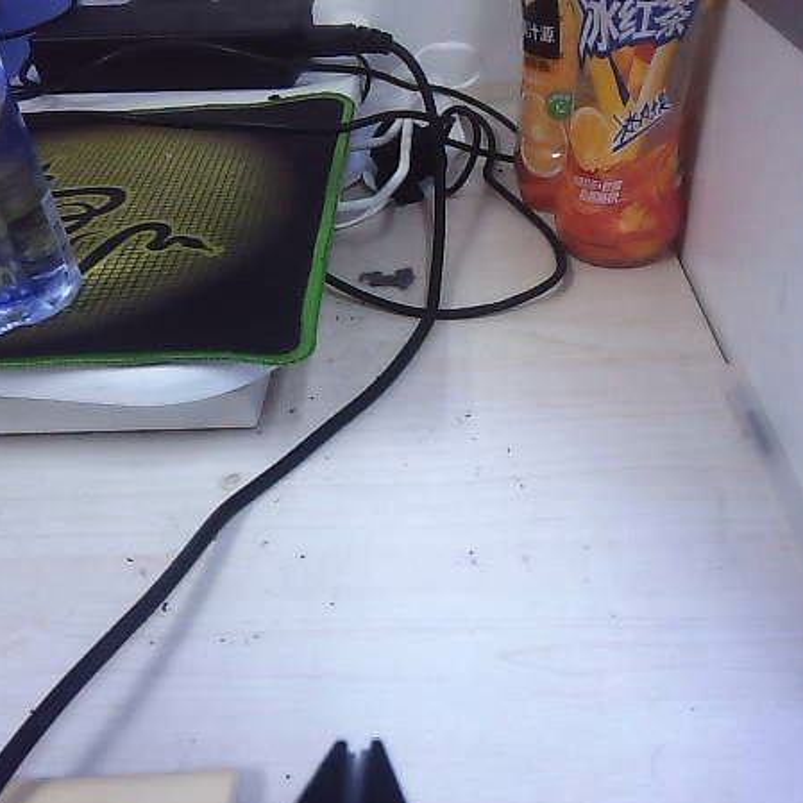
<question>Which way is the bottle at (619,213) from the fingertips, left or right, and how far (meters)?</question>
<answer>right by 0.097</answer>
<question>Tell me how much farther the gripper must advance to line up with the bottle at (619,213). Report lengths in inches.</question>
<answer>13.8</answer>
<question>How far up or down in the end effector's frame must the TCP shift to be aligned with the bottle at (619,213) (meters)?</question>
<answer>down by 0.043</answer>
